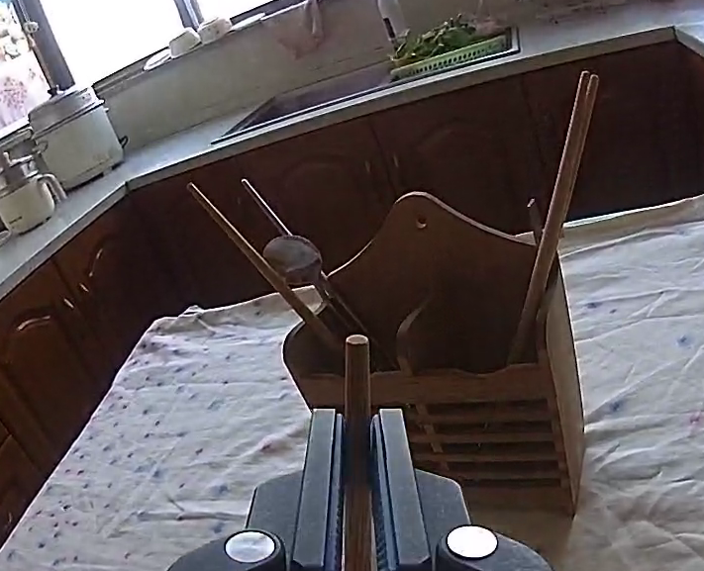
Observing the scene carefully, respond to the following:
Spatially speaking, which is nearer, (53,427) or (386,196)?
(53,427)

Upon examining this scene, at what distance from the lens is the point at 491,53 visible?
1.272 meters

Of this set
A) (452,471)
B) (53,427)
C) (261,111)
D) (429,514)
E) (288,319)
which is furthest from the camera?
(261,111)

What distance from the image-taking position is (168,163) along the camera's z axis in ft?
5.102

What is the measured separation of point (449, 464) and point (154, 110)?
2.060m

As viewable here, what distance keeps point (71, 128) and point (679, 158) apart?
5.724 ft

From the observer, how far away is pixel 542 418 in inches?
11.55

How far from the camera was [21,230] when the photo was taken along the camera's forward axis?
1.515m

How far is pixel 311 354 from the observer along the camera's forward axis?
1.139 feet

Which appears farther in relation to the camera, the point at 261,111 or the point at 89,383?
the point at 261,111

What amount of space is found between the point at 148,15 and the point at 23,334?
144.7 centimetres

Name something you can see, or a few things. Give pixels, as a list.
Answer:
- wooden chopstick (355, 540)

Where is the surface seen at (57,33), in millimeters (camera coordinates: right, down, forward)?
(-1239, -1055, 2197)

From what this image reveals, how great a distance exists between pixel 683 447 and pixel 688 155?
1.087 metres

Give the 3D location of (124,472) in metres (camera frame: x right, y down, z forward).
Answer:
(-0.207, 0.172, 0.513)

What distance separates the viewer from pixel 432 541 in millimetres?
82

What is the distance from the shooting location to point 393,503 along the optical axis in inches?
3.47

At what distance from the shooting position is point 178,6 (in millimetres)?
2027
